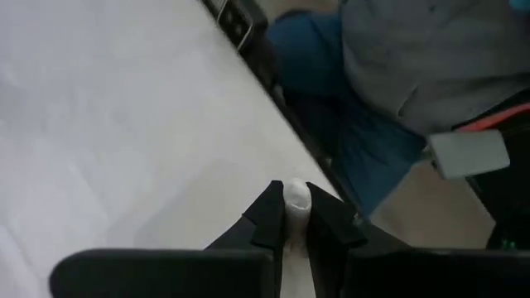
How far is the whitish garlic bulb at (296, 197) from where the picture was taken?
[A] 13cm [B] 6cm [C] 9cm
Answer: C
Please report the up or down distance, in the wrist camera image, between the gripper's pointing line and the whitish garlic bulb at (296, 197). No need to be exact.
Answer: Up by 1cm
